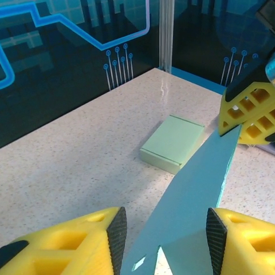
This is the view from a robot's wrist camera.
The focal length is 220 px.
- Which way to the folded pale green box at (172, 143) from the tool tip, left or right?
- Right.
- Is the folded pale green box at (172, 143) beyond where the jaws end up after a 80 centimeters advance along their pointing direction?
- No.
